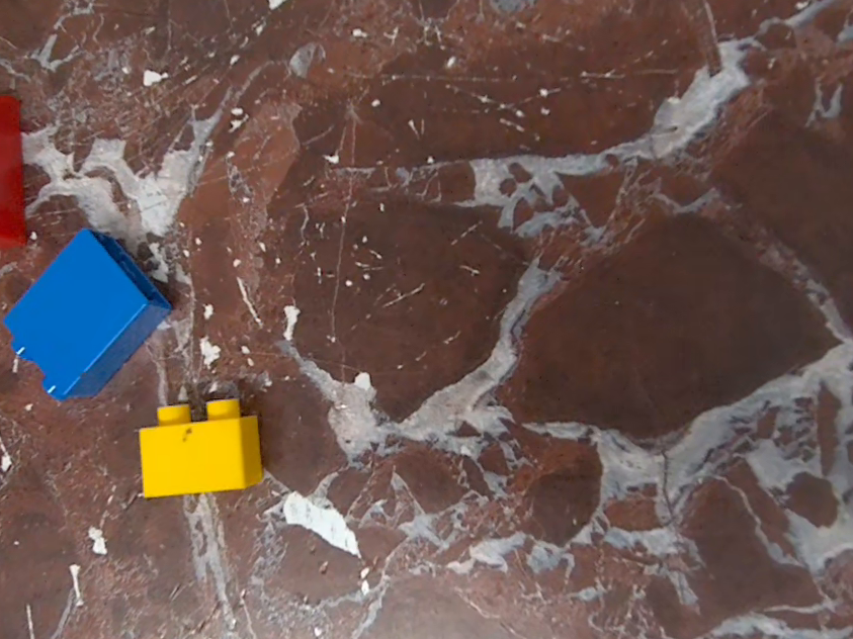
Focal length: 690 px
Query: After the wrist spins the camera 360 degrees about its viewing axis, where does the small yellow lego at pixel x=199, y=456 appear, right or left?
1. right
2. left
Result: 2. left
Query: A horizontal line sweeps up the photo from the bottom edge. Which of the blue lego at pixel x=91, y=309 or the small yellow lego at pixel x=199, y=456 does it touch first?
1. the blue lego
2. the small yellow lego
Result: 2. the small yellow lego
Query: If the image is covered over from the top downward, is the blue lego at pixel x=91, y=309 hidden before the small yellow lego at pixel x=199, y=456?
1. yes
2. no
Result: 1. yes
